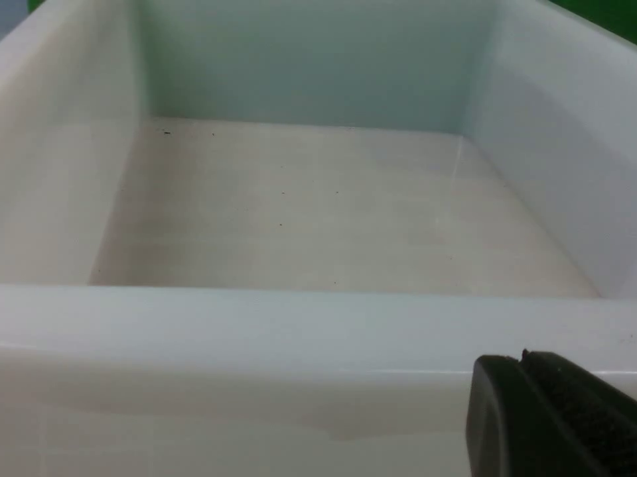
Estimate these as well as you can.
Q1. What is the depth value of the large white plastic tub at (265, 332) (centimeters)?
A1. approximately 13.3 cm

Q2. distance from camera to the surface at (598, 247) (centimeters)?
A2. approximately 41.6 cm

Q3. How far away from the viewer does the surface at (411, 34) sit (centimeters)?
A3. approximately 56.8 cm

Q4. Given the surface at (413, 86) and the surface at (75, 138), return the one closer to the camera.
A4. the surface at (75, 138)

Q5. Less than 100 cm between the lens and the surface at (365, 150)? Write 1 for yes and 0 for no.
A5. 1

